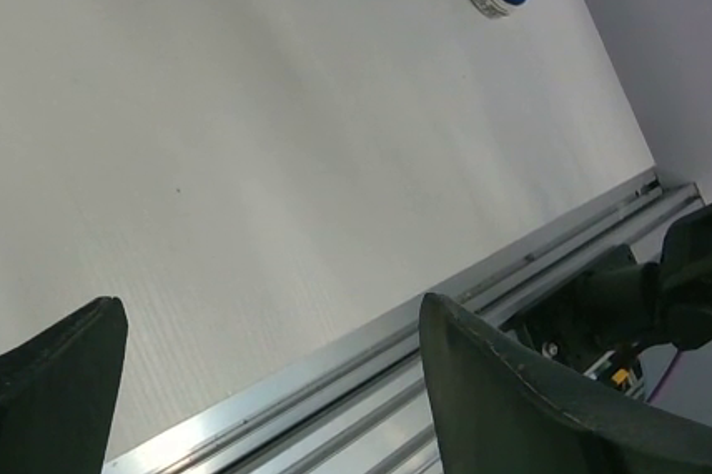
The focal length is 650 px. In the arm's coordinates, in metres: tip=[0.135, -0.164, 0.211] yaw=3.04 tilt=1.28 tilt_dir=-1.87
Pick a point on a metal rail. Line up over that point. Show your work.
Metal rail: at (293, 436)
Spot straight below the gripper: (47, 389)
Error right in the picture ≈ 0.143 m
Error up in the picture ≈ -0.018 m
Picture right, in the arm's axes = (cos(yaw), sin(yaw)) = (cos(3.04), sin(3.04)) = (-0.995, 0.101)
Picture up, in the arm's axes = (-sin(yaw), cos(yaw)) = (-0.101, -0.995)
Move = error right × picture right + error up × picture up = 0.143 × (-0.995, 0.101) + (-0.018) × (-0.101, -0.995) = (-0.140, 0.032) m
New position = tip + move = (0.135, -0.164) + (-0.140, 0.032) = (-0.005, -0.132) m
Length of the move = √((-0.140)² + 0.032²) = 0.144 m
Lined up before the move (within 0.02 m)? 0.144 ≥ 0.02, so no
